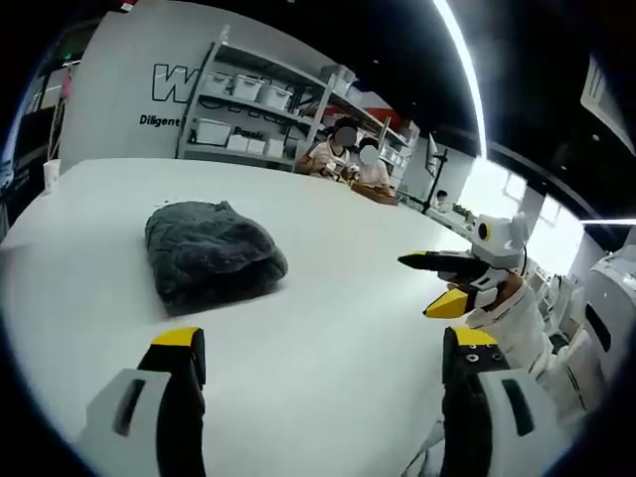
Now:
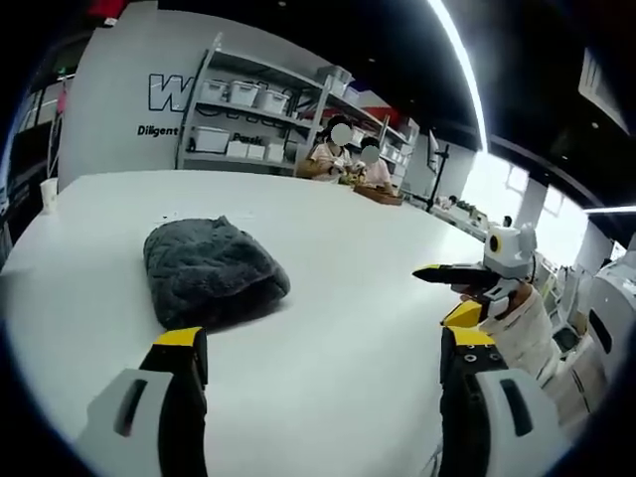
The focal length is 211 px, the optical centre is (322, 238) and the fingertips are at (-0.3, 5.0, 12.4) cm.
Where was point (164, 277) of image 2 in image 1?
[167, 251]
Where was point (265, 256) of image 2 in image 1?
[266, 236]
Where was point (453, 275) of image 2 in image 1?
[440, 262]
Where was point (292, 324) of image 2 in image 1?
[289, 308]
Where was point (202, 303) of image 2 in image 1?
[203, 278]
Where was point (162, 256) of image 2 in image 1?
[165, 233]
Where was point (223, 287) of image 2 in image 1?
[224, 263]
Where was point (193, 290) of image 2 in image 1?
[195, 264]
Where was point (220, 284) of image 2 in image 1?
[221, 260]
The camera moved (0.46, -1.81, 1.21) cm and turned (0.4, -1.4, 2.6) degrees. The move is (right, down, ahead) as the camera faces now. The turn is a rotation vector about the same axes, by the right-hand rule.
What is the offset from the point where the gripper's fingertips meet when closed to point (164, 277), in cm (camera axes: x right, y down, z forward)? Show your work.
Same point in image 1: (167, 251)
Lens distortion: too large to triangulate
Estimated depth: about 16.5 cm
Right of the camera: about -15.8 cm
Down from the camera: about 3.9 cm
From the fingertips = (right, down, depth) - fingertips = (-15.8, 3.9, 16.5) - (-0.3, 5.0, 12.4) = (-15.5, -1.1, 4.1) cm
If I closed now, would that point be between the fingertips? no
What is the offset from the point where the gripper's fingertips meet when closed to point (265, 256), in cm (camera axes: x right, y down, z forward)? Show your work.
Same point in image 1: (266, 236)
Lens distortion: small
With the camera's turn undone = (266, 236) rotated by (-0.4, 1.4, -2.6) degrees = (271, 240)
Parallax in y = 240 - 256 = -16 px
Pixels from centre = 240 - 238 = 2 px
Depth = (focal length * move down - pixels from centre * move ahead) / parallax = (211 * (-1.81) - 2 * 1.21) / (-16) = (-381.91 - 2.42) / (-16) = -384.33 / (-16) = 24.0 cm
Right of the camera = (x - centre x) * depth / focal length = (265 - 322) * 24.0 / 211 = -6.5 cm
Down from the camera = (y - centre y) * depth / focal length = (256 - 238) * 24.0 / 211 = 2.0 cm
From the fingertips = (right, down, depth) - fingertips = (-6.5, 2.0, 24.0) - (-0.3, 5.0, 12.4) = (-6.2, -3.0, 11.6) cm
If I closed now, would that point be between the fingertips? no
